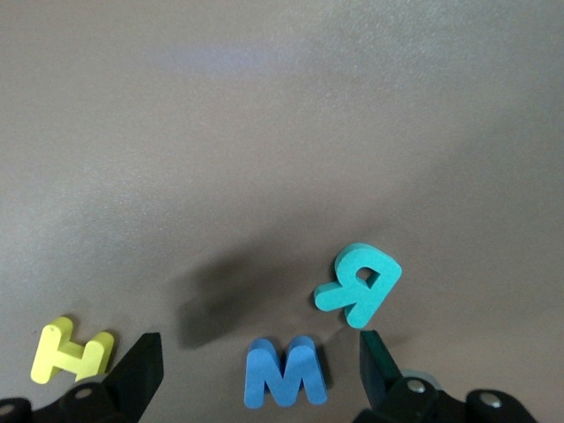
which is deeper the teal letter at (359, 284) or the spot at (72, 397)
The teal letter at (359, 284)
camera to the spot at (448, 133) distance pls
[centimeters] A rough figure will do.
About 14 centimeters
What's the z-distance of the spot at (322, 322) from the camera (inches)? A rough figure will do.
About 6 inches
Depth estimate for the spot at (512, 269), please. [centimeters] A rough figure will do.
About 15 centimeters
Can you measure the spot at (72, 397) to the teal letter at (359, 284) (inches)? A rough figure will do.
About 4 inches
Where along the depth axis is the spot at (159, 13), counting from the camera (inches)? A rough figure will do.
About 5 inches
